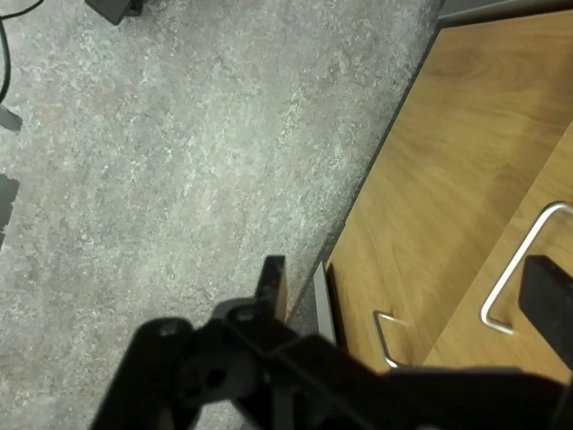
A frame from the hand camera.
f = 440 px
[request] I want to know how far the tan cabinet door at pixel [445, 162] is from the camera. In inches, please. Leave out the unit.
[reply] 23.9
[request] what is distance of the point at [108, 296] to the camera
In inches, please. Leave out the unit.
[reply] 46.9
[request] Depth to the point at [142, 104], please. In inches, please. Leave out the unit.
[reply] 40.3
[request] Tell me how far into the scene the point at [175, 147] sits, measured from the camera. In inches, please. Leave out the unit.
[reply] 41.6
